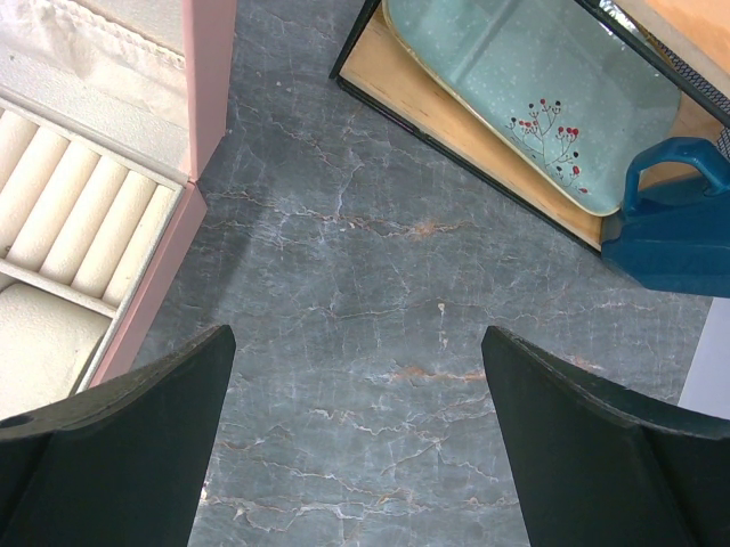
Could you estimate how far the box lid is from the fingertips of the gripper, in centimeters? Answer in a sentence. Distance is 13.2 centimeters.
